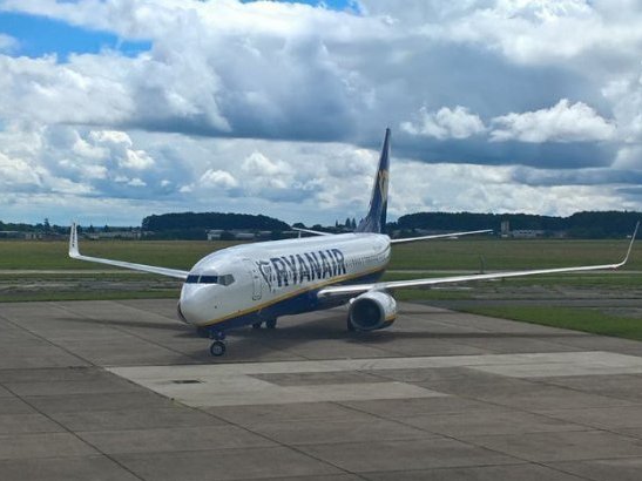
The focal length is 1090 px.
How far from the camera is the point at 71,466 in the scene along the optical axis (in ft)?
70.3

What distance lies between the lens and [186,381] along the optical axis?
110 feet

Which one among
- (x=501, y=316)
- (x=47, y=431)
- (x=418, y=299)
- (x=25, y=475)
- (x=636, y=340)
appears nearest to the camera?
(x=25, y=475)

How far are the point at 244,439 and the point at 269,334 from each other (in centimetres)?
2238

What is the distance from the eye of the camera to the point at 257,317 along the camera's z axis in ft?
139

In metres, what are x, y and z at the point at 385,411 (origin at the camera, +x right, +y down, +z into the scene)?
(1.69, 4.46, 28.50)

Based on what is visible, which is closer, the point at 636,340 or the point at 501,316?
the point at 636,340

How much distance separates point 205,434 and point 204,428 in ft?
2.43

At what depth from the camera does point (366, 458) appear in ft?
74.0

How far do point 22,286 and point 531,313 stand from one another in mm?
37797

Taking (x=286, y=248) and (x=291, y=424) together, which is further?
(x=286, y=248)

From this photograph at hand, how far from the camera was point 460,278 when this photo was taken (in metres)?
51.3

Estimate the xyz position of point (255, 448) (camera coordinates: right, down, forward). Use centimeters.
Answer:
(-142, 449, 2343)

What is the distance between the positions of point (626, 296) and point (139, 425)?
5185cm

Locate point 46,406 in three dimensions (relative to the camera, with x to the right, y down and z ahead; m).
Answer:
(-7.27, 4.40, 28.66)

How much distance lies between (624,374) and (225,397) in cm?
1368

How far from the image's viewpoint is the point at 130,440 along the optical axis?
952 inches

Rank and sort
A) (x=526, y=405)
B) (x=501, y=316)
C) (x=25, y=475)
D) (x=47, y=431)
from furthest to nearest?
(x=501, y=316) > (x=526, y=405) > (x=47, y=431) > (x=25, y=475)

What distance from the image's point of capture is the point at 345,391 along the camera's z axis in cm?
3195

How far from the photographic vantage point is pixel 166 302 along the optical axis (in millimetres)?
64184

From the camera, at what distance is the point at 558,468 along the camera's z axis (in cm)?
2175

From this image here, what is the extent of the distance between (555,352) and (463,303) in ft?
78.9

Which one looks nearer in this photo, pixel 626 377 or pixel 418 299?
pixel 626 377
